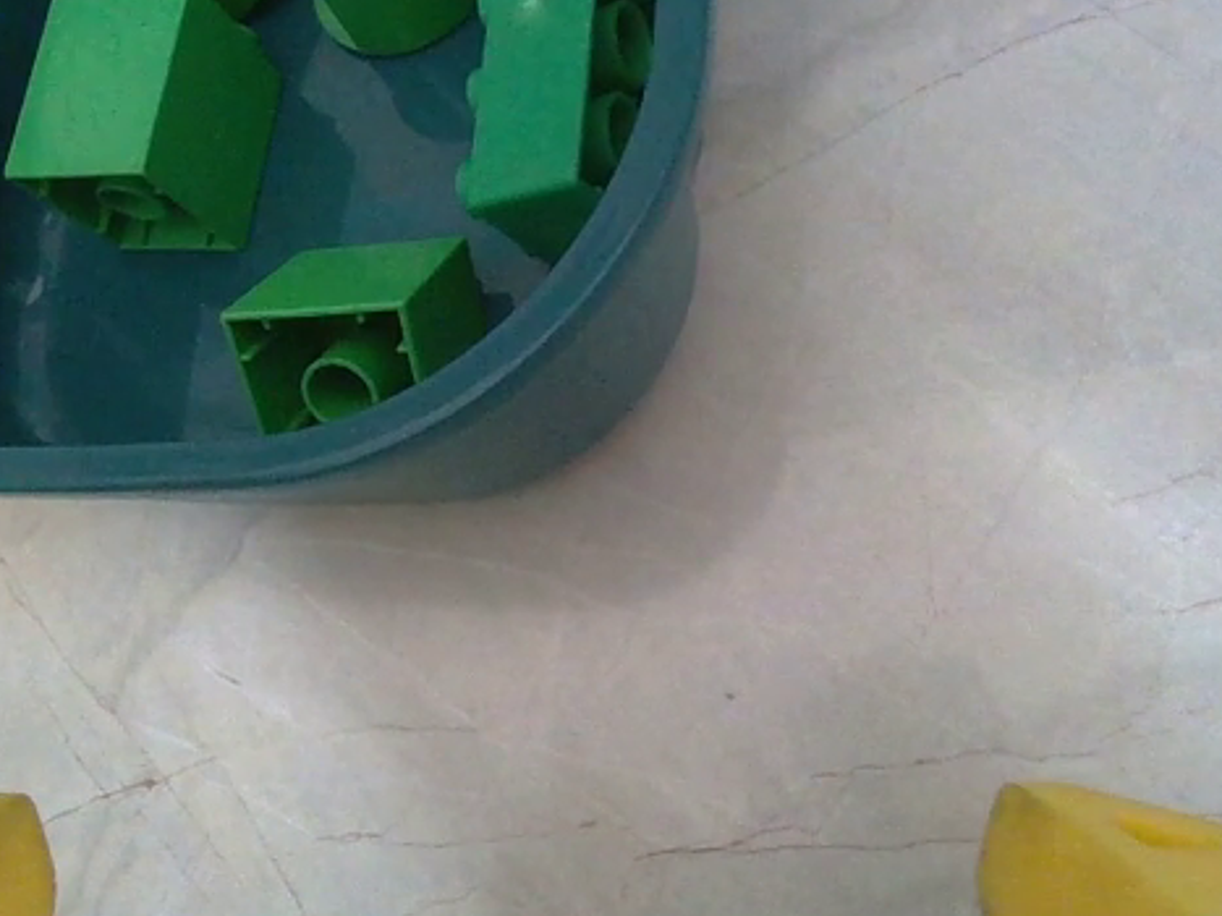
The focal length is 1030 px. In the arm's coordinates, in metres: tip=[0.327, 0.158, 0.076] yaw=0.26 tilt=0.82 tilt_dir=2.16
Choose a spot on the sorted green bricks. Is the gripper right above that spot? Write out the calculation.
Sorted green bricks: pixel (158, 100)
Going straight down, the gripper lands at: (654, 816)
Offset right in the picture ≈ -0.070 m
Offset up in the picture ≈ 0.115 m
Picture right, in the arm's axes = (cos(yaw), sin(yaw)) = (cos(0.26), sin(0.26)) = (0.966, 0.257)
Picture up, in the arm's axes = (-sin(yaw), cos(yaw)) = (-0.257, 0.966)
Move = offset right × picture right + offset up × picture up = -0.070 × (0.966, 0.257) + 0.115 × (-0.257, 0.966) = (-0.097, 0.093) m
Goal = tip + move = (0.327, 0.158) + (-0.097, 0.093) = (0.230, 0.251) m
Length of the move = √((-0.097)² + 0.093²) = 0.134 m
Lined up (within 0.02 m)? 0.134 ≥ 0.02, so no
